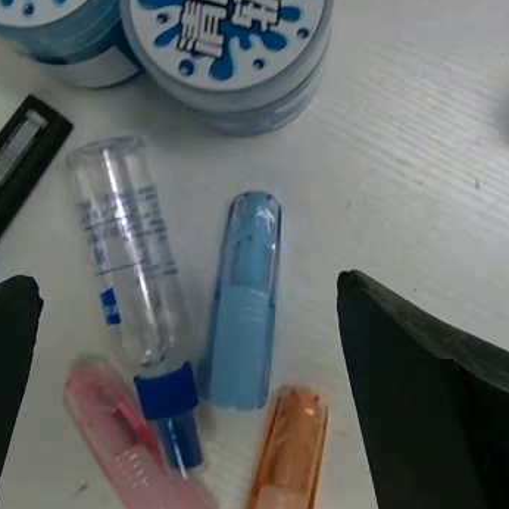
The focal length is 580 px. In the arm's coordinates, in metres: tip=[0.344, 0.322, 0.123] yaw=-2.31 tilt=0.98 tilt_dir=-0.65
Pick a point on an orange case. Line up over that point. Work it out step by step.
Orange case: pixel (286, 478)
Spot straight below the gripper: (224, 280)
Gap right in the picture ≈ 0.021 m
Gap up in the picture ≈ -0.077 m
Picture right, in the arm's axes = (cos(yaw), sin(yaw)) = (cos(-2.31), sin(-2.31)) = (-0.674, -0.739)
Picture up, in the arm's axes = (-sin(yaw), cos(yaw)) = (0.739, -0.674)
Move = gap right · picture right + gap up · picture up = 0.021 · (-0.674, -0.739) + (-0.077) · (0.739, -0.674) = (-0.071, 0.036) m
Target = tip + move = (0.344, 0.322) + (-0.071, 0.036) = (0.273, 0.358) m
Distance to move = √((-0.071)² + 0.036²) = 0.080 m
Already lined up (within 0.02 m)? 0.080 ≥ 0.02, so no
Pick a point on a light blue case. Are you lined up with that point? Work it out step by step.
Light blue case: pixel (244, 302)
Spot straight below the gripper: (224, 280)
Gap right in the picture ≈ 0.008 m
Gap up in the picture ≈ -0.009 m
Picture right, in the arm's axes = (cos(yaw), sin(yaw)) = (cos(-2.31), sin(-2.31)) = (-0.674, -0.739)
Picture up, in the arm's axes = (-sin(yaw), cos(yaw)) = (0.739, -0.674)
Move = gap right · picture right + gap up · picture up = 0.008 · (-0.674, -0.739) + (-0.009) · (0.739, -0.674) = (-0.012, 0.000) m
Target = tip + move = (0.344, 0.322) + (-0.012, 0.000) = (0.332, 0.322) m
Distance to move = √((-0.012)² + 0.000²) = 0.012 m
Lined up (within 0.02 m)? 0.012 < 0.02, so yes
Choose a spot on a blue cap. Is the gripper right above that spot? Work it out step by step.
Blue cap: pixel (166, 393)
Spot straight below the gripper: (224, 280)
Gap right in the picture ≈ -0.022 m
Gap up in the picture ≈ -0.043 m
Picture right, in the arm's axes = (cos(yaw), sin(yaw)) = (cos(-2.31), sin(-2.31)) = (-0.674, -0.739)
Picture up, in the arm's axes = (-sin(yaw), cos(yaw)) = (0.739, -0.674)
Move = gap right · picture right + gap up · picture up = -0.022 · (-0.674, -0.739) + (-0.043) · (0.739, -0.674) = (-0.017, 0.045) m
Target = tip + move = (0.344, 0.322) + (-0.017, 0.045) = (0.327, 0.367) m
Distance to move = √((-0.017)² + 0.045²) = 0.048 m
Lined up (within 0.02 m)? 0.048 ≥ 0.02, so no
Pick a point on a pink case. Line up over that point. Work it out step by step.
Pink case: pixel (139, 478)
Spot straight below the gripper: (224, 280)
Gap right in the picture ≈ -0.036 m
Gap up in the picture ≈ -0.079 m
Picture right, in the arm's axes = (cos(yaw), sin(yaw)) = (cos(-2.31), sin(-2.31)) = (-0.674, -0.739)
Picture up, in the arm's axes = (-sin(yaw), cos(yaw)) = (0.739, -0.674)
Move = gap right · picture right + gap up · picture up = -0.036 · (-0.674, -0.739) + (-0.079) · (0.739, -0.674) = (-0.034, 0.080) m
Target = tip + move = (0.344, 0.322) + (-0.034, 0.080) = (0.310, 0.402) m
Distance to move = √((-0.034)² + 0.080²) = 0.087 m
Already lined up (within 0.02 m)? 0.087 ≥ 0.02, so no
